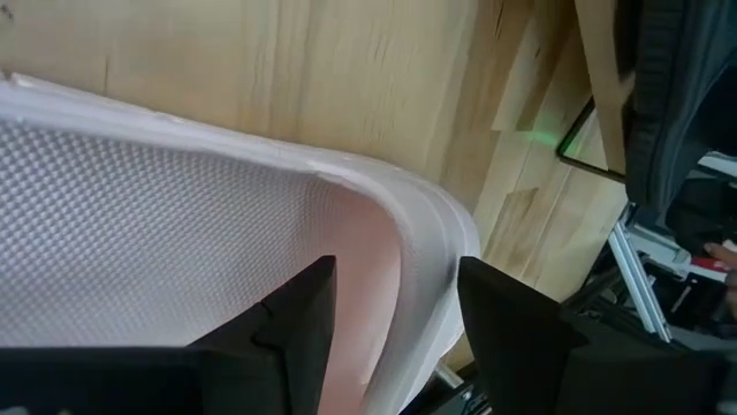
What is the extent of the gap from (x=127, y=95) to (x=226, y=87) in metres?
0.023

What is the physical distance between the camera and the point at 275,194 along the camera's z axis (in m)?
0.115

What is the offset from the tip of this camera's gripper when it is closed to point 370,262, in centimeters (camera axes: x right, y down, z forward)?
(-1.0, 0.0, 2.8)

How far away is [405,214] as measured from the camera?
0.349 ft

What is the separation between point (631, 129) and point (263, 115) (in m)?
0.154

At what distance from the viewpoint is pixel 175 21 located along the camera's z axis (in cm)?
8.6

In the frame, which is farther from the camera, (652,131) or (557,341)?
(652,131)

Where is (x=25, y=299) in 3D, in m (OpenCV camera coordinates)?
(-0.081, 0.021, 0.087)

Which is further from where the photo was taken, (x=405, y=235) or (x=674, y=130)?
(x=674, y=130)

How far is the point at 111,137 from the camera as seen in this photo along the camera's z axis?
8.1 centimetres

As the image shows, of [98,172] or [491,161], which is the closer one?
[98,172]

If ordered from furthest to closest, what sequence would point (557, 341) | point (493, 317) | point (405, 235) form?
point (405, 235)
point (493, 317)
point (557, 341)

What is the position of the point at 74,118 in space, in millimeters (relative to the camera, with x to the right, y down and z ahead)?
(-61, -19, 76)

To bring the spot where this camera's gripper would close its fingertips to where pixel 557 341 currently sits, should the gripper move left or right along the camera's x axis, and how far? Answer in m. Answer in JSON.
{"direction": "right", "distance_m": 0.020}

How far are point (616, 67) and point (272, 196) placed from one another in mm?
134

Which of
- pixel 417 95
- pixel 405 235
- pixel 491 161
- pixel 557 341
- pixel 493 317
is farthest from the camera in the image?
pixel 491 161

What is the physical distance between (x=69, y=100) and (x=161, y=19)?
0.088 ft

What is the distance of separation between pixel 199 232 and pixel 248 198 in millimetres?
16

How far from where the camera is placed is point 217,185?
102 millimetres

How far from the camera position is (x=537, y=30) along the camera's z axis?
174 millimetres

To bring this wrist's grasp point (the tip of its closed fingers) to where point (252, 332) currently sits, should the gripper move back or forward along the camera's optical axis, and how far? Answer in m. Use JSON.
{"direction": "back", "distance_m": 0.048}

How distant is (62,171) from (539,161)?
0.240 metres

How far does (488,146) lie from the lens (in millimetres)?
193

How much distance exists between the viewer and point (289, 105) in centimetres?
11.4

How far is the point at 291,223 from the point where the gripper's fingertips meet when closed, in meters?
0.042

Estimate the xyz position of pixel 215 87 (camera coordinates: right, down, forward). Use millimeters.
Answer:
(-41, -33, 98)

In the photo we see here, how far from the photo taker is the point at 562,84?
214 mm
